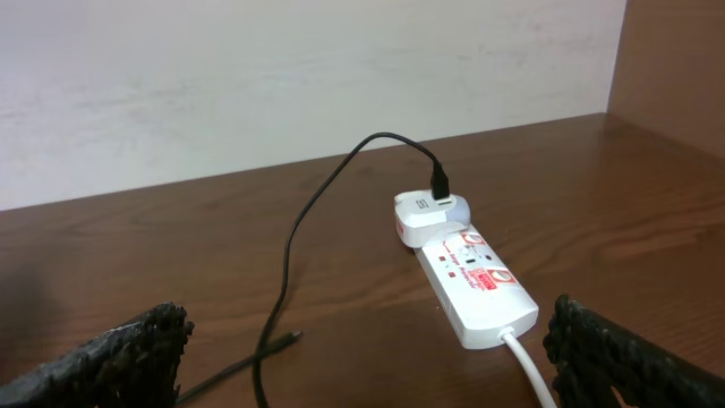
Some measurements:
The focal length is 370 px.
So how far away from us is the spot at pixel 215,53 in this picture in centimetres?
51 cm
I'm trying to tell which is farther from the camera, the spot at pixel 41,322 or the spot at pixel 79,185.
The spot at pixel 79,185
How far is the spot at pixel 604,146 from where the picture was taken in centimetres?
53 cm
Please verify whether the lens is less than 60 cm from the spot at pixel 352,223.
Yes
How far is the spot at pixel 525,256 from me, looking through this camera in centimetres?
35 cm
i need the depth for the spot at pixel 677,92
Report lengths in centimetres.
52 cm
